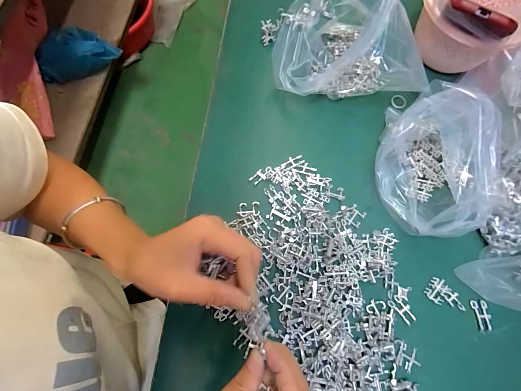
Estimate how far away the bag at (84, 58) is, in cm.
100.2
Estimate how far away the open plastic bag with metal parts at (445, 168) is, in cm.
32.5
